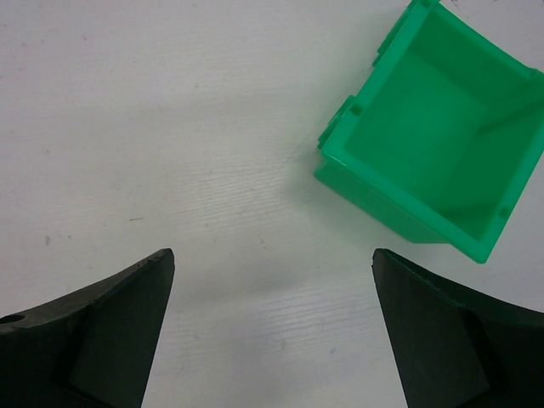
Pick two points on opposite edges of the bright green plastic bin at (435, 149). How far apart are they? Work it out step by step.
Physical size ≈ 15.8 cm
Opposite edges: (385, 224), (501, 51)
Apparent size = √((501 − 385)² + (224 − 51)²) = 208 px
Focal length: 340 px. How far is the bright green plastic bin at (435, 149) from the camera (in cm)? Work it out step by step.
Depth = focal length × physical size / apparent size = 340 × 15.8 / 208 = 25.8 cm
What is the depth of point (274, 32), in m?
0.271
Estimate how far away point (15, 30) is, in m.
0.246
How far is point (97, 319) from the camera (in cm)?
8.5
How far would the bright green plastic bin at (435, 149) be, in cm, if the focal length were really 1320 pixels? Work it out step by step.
Depth = focal length × physical size / apparent size = 1320 × 15.8 / 208 = 100.3 cm
